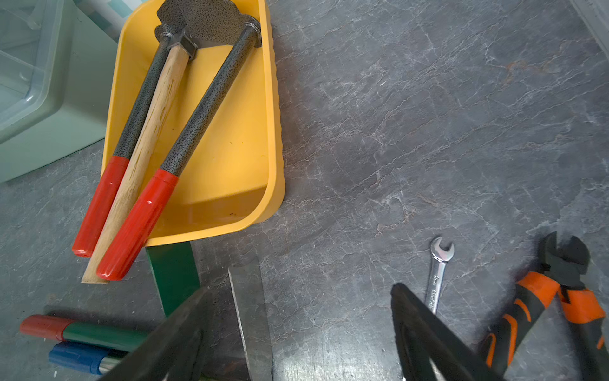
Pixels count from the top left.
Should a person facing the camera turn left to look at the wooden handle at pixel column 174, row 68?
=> no
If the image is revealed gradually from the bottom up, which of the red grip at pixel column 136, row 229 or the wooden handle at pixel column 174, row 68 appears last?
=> the wooden handle
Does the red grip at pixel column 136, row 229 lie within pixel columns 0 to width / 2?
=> yes
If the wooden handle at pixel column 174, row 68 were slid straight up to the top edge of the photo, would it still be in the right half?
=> no
